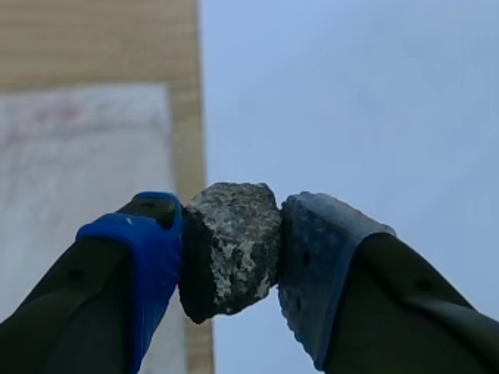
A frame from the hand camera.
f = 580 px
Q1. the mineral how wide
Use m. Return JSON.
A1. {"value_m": 0.023}

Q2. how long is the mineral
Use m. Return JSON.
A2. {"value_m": 0.033}

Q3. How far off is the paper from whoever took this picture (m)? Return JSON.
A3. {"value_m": 0.190}

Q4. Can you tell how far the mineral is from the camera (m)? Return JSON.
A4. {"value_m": 0.133}

